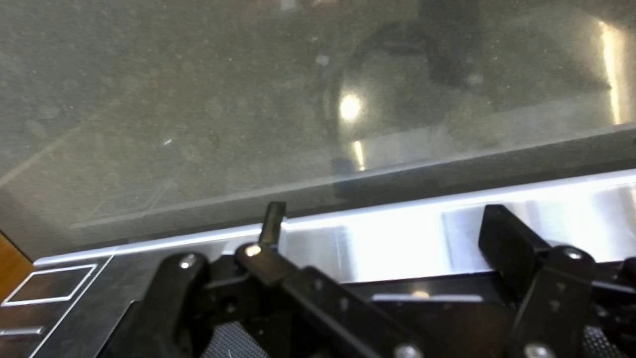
I want to know how far the spot at (471, 64) is from the camera. Reply in plain English. Answer: It's 17.7 cm away.
How far off is the spot at (471, 64) from the spot at (448, 42)? Reply in plain English. Answer: It's about 1.6 cm.
How do the spot at (580, 343) and the spot at (465, 93) compare, which is closer to the camera? Reply in plain English. Answer: The spot at (580, 343), I think.
Which of the two, the spot at (448, 42) or the spot at (43, 129), is further from the camera? Reply in plain English. Answer: Looks like the spot at (43, 129).
